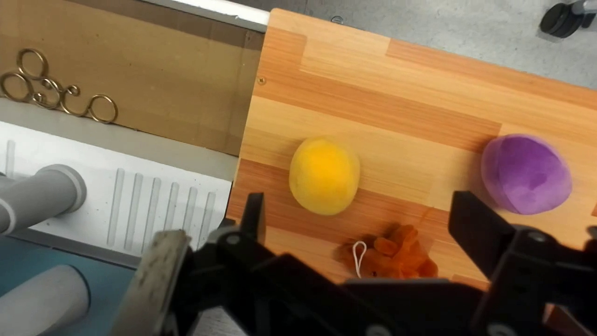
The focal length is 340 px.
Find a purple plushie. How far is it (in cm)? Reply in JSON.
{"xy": [525, 171], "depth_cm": 25.9}
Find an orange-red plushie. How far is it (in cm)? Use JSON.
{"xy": [397, 259], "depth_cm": 30.3}
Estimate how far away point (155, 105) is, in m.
0.418
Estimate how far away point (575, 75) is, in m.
0.823
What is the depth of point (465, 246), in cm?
14.8
